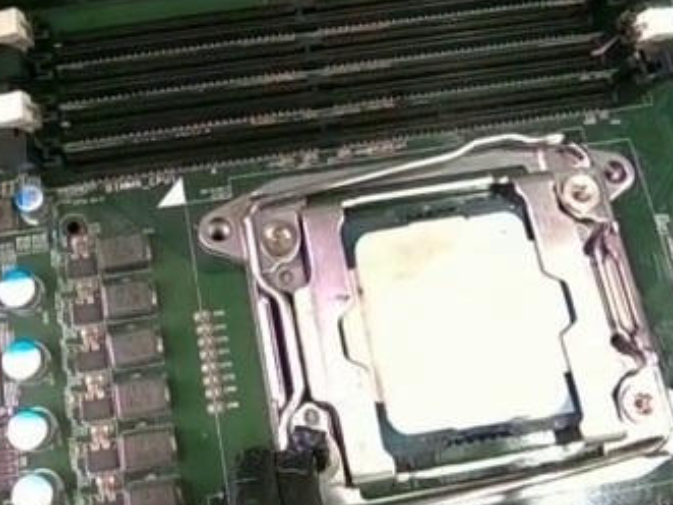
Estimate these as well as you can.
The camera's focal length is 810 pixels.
How wide must the gripper open to fit around the cpu at [458, 316]?
[A] 0.4 inches
[B] 2.0 inches
[C] 1.1 inches
[D] 0.6 inches
B
Give the depth of the cpu at [458, 316] relative to the camera.
[A] 6.8 inches
[B] 13.4 inches
A
